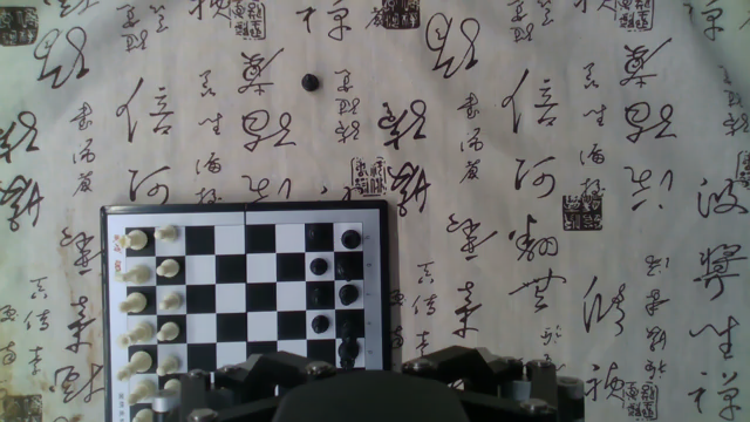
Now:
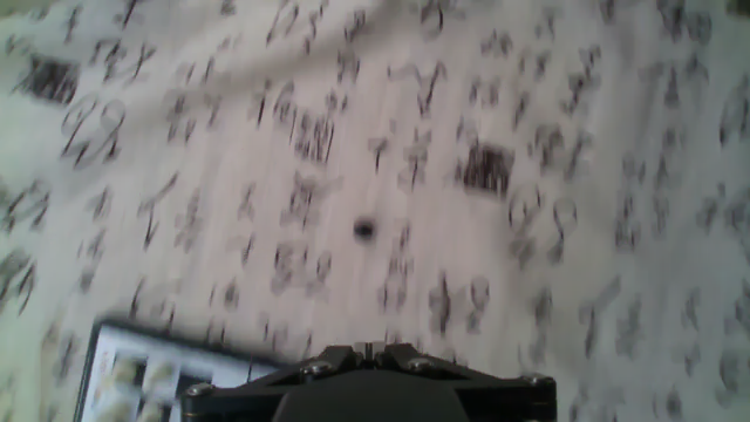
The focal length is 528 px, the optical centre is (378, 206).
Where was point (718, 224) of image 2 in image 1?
[596, 9]
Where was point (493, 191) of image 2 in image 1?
[410, 28]
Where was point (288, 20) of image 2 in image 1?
out of view
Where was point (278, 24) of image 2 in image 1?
out of view
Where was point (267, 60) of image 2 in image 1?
out of view
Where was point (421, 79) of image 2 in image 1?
out of view
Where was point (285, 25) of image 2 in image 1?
out of view
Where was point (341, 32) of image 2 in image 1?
out of view
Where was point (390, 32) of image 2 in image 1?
out of view
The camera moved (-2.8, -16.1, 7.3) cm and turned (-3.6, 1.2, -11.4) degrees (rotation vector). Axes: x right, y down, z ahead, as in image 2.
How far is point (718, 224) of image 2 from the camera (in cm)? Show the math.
In image 1: (596, 9)
Lens distortion: small
Corrected for the turn = (596, 9) rotated by (3.6, -1.2, 11.4) degrees = (626, 20)
Shift in y = 20 − 224 = -204 px
Pixels from centre = 20 − 206 = -186 px
Depth = (focal length × move down − pixels from centre × move ahead) / shift = (528 × (-16.1) − (-186) × 7.3) / (-204) = (-8500.8 − (-1357.8)) / (-204) = -7143 / (-204) = 35.0 cm
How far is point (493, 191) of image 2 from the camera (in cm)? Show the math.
In image 1: (410, 28)
Lens distortion: small
Corrected for the turn = (410, 28) rotated by (3.6, -1.2, 11.4) degrees = (438, 0)
Shift in y = 0 − 191 = -191 px
Pixels from centre = 0 − 206 = -206 px
Depth = (focal length × move down − pixels from centre × move ahead) / shift = (528 × (-16.1) − (-206) × 7.3) / (-191) = (-8500.8 − (-1503.8)) / (-191) = -6997 / (-191) = 36.6 cm
